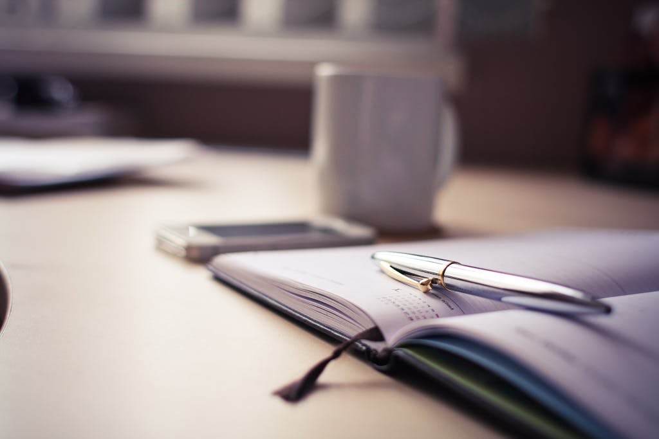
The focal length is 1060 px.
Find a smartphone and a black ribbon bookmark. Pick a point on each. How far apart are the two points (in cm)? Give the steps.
Smartphone: pixel (261, 238), depth ≈ 61.8 cm
Black ribbon bookmark: pixel (318, 368), depth ≈ 43.5 cm
Offset in the image plane ≈ 6.2 cm
Depth offset = 61.8 − 43.5 = 18.3 cm
Straight-line distance = √(offset in the image plane² + depth offset²) = √(6.2² + 18.3²) = 19.3 cm
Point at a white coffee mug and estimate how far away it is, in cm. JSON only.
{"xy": [381, 144], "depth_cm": 69.9}
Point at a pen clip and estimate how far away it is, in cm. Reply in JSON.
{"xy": [408, 279], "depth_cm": 49.8}
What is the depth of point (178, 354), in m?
0.457
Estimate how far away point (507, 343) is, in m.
0.405
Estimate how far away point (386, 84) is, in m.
0.688
